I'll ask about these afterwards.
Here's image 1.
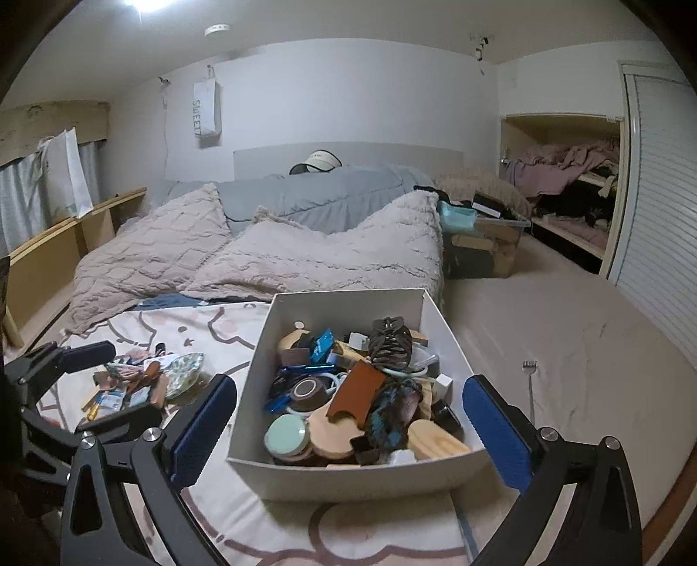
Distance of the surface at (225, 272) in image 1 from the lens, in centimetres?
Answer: Roughly 64.8 centimeters
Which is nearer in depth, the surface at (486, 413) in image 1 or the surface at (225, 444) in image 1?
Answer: The surface at (486, 413) in image 1
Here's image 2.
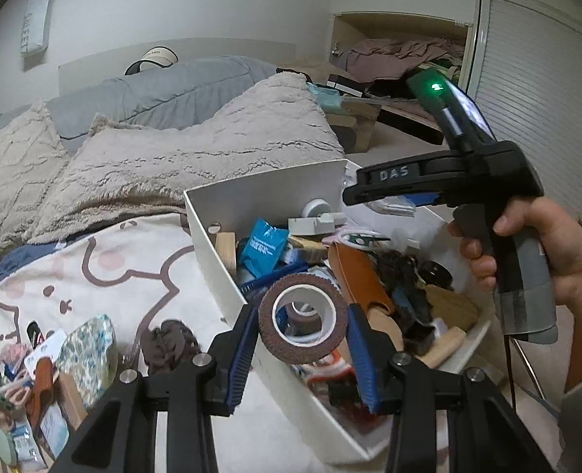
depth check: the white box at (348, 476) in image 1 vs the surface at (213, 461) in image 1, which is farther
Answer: The surface at (213, 461) in image 1
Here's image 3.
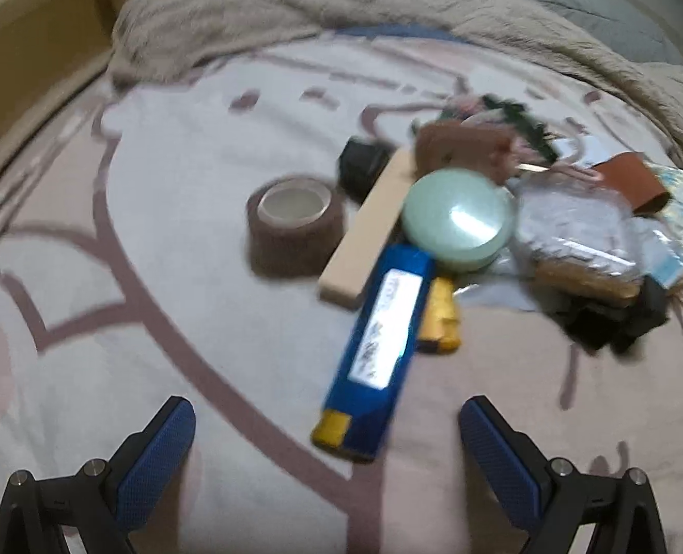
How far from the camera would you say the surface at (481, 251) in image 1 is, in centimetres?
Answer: Roughly 71.2 centimeters
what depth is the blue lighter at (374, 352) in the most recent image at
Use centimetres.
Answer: Roughly 10.7 centimeters
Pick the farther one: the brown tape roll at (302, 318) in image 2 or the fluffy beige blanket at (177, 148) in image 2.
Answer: The fluffy beige blanket
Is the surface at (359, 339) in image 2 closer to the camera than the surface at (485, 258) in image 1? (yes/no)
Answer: Yes
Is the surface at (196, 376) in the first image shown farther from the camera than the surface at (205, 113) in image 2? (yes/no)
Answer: No
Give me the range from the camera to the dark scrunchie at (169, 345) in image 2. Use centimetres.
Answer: Roughly 19.9 centimeters
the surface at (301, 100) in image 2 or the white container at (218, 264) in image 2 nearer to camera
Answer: The white container at (218, 264) in image 2
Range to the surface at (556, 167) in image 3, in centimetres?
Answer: Roughly 14.2 centimeters
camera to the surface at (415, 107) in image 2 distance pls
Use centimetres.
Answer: Roughly 101.8 centimeters
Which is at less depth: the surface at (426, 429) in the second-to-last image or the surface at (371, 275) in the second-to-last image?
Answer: The surface at (426, 429) in the second-to-last image
